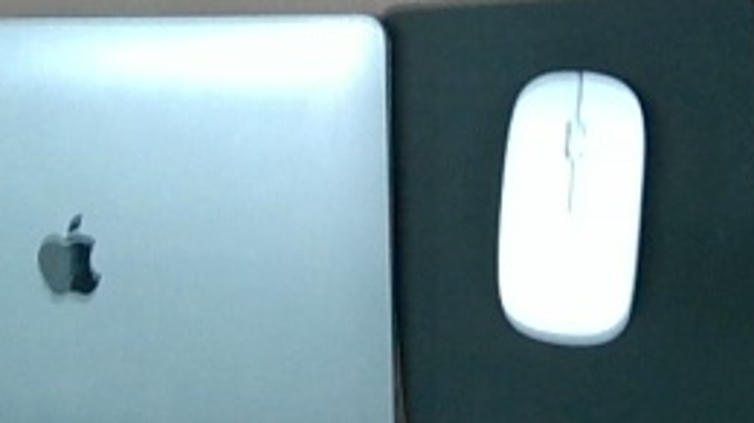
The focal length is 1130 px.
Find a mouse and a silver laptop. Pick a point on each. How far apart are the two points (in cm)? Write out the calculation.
Mouse: at (575, 128), depth ~ 46.8 cm
Silver laptop: at (53, 230), depth ~ 50.7 cm
Gap in the image plane ~ 23.9 cm
Depth gap = 50.7 - 46.8 = 3.9 cm
Distance = sqrt(gap in the image plane**2 + depth gap**2) = sqrt(23.9**2 + 3.9**2) = 24.2 cm
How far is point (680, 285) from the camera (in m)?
0.483
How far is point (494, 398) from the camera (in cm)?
49.6
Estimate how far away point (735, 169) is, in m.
0.478
